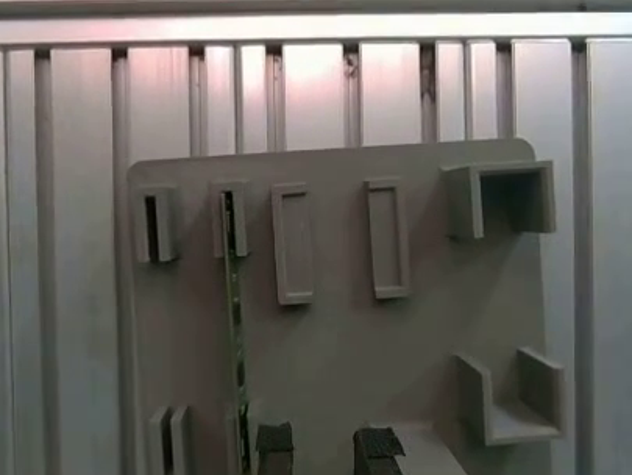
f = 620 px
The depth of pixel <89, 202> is 31.1 cm.
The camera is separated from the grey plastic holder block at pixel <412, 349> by 31.8 cm.
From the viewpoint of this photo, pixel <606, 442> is 33.4 cm away.
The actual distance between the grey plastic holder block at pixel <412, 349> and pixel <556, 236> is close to 9.5 cm.
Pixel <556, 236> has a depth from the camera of 32.7 cm.
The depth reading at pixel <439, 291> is 31.7 cm.
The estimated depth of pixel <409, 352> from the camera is 31.8 cm.
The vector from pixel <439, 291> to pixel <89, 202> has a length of 18.4 cm.
